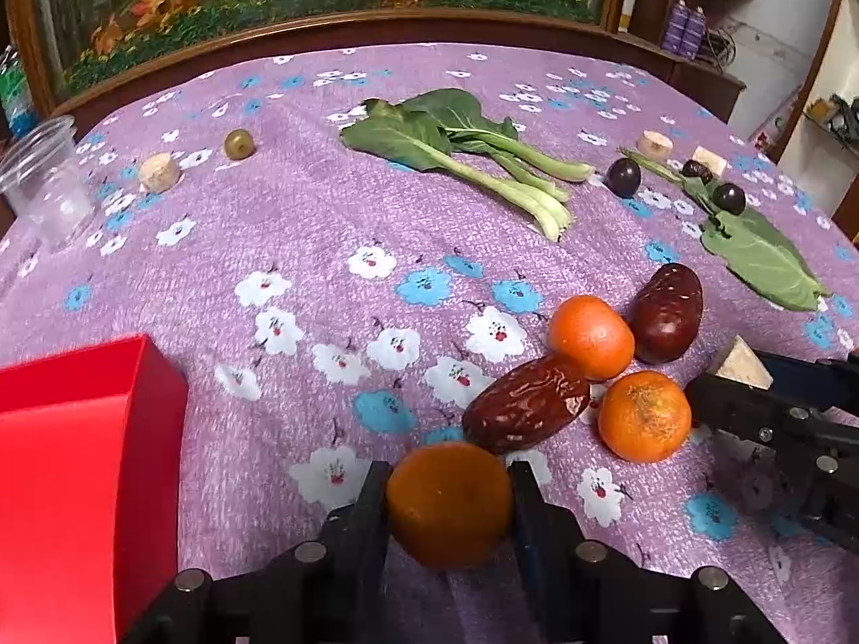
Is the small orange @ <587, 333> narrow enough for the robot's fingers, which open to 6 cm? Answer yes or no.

Yes.

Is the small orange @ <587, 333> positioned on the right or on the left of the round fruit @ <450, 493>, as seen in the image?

right

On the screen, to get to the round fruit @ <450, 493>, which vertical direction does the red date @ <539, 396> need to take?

down

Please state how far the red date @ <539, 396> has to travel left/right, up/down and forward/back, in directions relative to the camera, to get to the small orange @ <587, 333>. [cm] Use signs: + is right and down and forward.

+2.0, -2.1, +1.0

